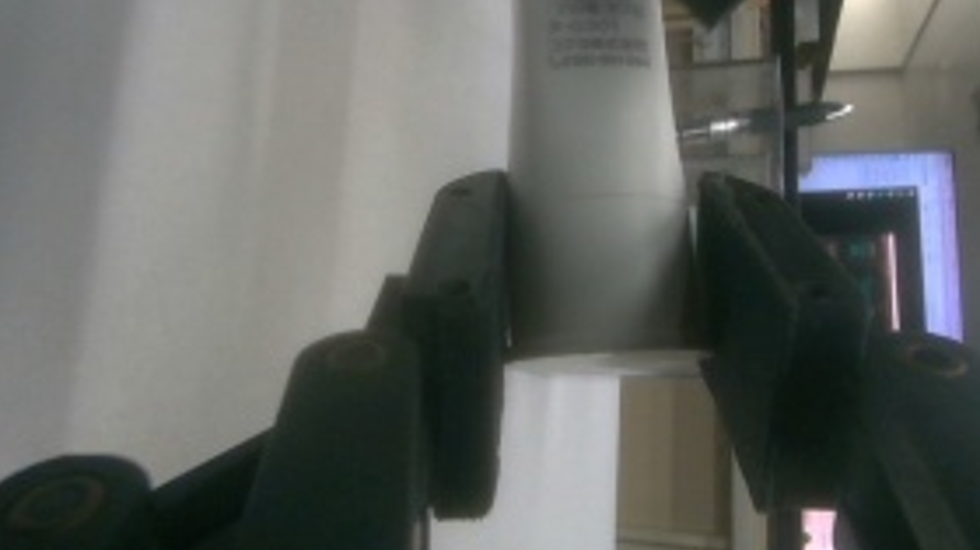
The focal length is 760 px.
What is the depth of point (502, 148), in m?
0.283
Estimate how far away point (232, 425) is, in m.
0.139
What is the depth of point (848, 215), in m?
1.757
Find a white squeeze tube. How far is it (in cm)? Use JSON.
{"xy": [600, 215], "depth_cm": 8.1}
